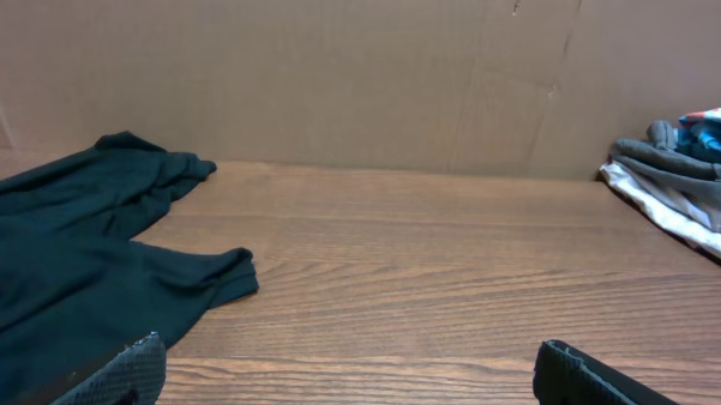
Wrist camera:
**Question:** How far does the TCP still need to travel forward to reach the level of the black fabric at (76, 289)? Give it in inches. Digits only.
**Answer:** 7.3

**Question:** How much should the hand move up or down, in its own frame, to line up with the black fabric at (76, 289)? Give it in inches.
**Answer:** down 4.7

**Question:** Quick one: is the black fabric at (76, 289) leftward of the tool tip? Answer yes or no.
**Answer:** yes

